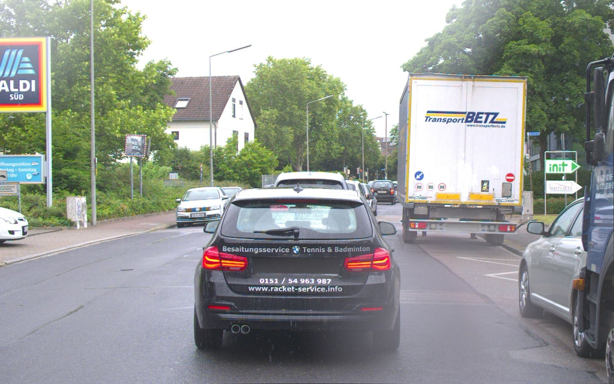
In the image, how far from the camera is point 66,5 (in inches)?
1849

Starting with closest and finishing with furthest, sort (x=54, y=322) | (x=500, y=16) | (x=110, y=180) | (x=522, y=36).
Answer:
(x=54, y=322)
(x=110, y=180)
(x=522, y=36)
(x=500, y=16)

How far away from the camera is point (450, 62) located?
59089 millimetres

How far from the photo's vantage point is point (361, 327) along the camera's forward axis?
857 cm

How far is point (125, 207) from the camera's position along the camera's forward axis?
1651 inches

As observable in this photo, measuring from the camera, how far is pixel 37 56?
36.3 m

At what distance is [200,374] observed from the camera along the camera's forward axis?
8.48 meters

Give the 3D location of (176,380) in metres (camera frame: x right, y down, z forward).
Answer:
(-0.99, 1.46, 8.42)

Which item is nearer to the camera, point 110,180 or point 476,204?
point 476,204

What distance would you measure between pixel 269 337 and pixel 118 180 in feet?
126

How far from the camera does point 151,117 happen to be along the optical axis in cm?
4923

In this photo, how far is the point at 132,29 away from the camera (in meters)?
47.1

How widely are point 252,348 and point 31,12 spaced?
40.4 meters

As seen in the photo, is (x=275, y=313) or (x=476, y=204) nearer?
(x=275, y=313)

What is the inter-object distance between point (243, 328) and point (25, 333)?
355 cm

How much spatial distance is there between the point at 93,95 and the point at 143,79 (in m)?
3.00

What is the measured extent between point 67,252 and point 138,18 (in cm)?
2557

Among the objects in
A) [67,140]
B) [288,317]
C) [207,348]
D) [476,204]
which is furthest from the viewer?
[67,140]

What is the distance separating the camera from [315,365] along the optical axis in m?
8.86

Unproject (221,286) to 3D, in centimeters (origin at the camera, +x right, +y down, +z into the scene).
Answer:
(-65, 77, 863)

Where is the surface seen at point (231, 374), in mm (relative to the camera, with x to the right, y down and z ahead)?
(-576, 1441, 8540)

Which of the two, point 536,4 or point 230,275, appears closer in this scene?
point 230,275

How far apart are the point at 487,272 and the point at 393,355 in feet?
34.3
